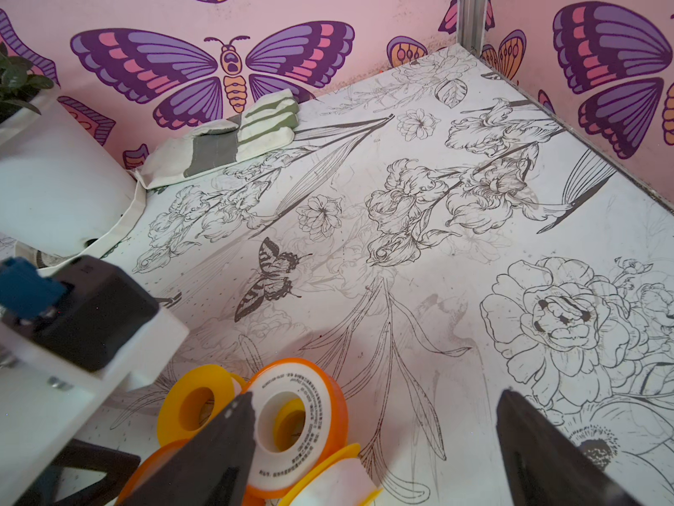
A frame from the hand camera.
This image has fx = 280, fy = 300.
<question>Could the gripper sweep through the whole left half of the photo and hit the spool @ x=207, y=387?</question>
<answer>yes</answer>
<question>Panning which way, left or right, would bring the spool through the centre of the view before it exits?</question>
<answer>left</answer>
